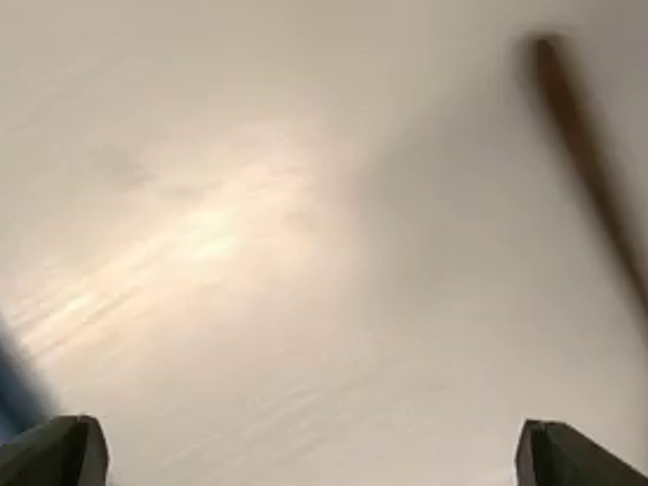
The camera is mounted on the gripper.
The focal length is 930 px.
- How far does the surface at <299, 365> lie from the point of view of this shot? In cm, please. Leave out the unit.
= 27.5
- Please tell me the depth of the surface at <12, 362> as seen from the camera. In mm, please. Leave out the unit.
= 291
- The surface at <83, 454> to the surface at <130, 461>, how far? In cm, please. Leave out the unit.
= 15.3
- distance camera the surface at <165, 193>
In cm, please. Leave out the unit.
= 27.2
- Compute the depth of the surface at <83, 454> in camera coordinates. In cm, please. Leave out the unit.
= 14.7
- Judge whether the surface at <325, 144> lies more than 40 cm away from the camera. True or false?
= False
